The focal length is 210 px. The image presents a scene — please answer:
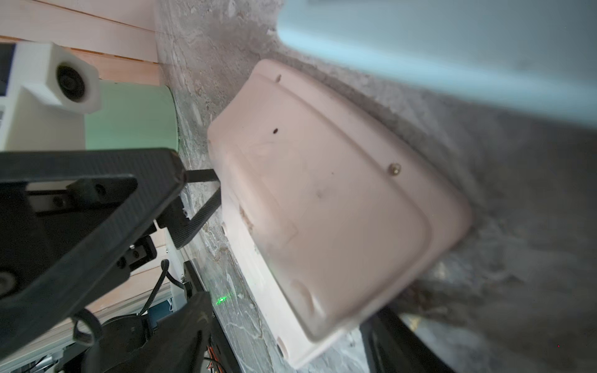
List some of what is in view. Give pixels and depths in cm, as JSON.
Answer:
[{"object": "calculator", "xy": [323, 194], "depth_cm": 7.7}]

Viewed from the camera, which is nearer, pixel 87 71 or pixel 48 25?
pixel 87 71

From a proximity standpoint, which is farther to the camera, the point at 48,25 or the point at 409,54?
the point at 48,25

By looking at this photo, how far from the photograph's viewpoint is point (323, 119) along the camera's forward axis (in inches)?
3.29

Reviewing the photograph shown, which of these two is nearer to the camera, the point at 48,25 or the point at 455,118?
the point at 455,118

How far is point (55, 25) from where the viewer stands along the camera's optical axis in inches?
12.34

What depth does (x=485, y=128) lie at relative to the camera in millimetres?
57

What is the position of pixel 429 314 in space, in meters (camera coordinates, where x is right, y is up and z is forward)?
(0.052, -0.044, 0.076)

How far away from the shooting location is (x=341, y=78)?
0.088 m

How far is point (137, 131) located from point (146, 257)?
0.650 ft

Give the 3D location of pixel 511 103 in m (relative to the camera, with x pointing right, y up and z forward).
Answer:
(0.057, 0.019, 0.053)

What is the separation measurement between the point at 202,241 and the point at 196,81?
7.51 inches

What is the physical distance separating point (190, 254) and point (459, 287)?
15.17 inches

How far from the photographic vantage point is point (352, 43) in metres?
0.081

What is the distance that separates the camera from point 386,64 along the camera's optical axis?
0.073 meters

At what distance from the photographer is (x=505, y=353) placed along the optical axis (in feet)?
0.201

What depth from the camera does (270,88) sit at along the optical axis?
0.107 m

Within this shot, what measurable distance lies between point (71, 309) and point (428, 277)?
0.125 meters
